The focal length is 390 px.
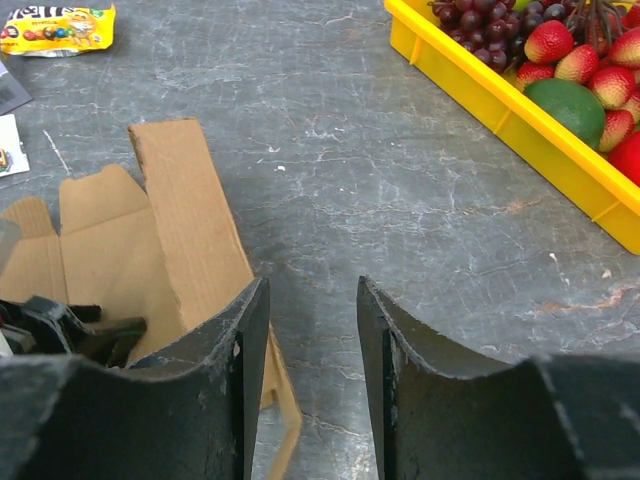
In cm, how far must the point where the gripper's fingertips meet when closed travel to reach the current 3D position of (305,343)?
18.1

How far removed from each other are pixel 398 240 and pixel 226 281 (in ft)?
0.58

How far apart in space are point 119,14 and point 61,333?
0.45 meters

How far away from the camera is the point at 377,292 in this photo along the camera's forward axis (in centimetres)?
12.5

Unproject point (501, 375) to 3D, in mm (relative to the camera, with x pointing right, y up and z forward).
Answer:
(19, -14, 40)

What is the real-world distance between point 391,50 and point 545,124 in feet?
0.68

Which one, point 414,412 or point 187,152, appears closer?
point 414,412

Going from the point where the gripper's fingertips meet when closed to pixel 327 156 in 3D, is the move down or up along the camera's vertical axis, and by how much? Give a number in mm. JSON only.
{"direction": "up", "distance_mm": 103}

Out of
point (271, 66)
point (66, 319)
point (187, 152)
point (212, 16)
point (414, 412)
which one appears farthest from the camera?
point (212, 16)

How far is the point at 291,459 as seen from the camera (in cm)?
28.4

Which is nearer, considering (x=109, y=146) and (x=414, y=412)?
(x=414, y=412)

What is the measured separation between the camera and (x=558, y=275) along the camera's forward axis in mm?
345

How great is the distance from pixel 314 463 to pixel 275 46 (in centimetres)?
43.4

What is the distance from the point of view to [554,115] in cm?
35.2

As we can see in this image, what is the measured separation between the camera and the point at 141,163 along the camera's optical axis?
0.27 metres

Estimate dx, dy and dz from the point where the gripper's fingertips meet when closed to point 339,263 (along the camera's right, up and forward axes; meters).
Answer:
(0.021, -0.002, 0.198)

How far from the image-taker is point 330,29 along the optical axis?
47.5 cm

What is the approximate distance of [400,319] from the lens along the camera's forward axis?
10.1 cm

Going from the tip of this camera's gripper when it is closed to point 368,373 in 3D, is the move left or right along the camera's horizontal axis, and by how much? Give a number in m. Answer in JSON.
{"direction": "right", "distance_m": 0.018}

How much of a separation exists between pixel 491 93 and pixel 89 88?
1.400 feet

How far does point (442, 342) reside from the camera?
0.09 meters

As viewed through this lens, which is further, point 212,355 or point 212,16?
point 212,16

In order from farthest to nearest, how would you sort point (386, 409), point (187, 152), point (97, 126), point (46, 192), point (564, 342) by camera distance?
point (97, 126)
point (46, 192)
point (564, 342)
point (187, 152)
point (386, 409)

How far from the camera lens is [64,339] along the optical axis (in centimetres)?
21.0

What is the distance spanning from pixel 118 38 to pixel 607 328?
23.43 inches

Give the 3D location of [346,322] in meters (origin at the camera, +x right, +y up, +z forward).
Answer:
(0.024, -0.068, 0.326)

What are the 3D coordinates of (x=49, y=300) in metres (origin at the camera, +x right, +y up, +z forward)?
(-0.144, -0.032, 0.208)
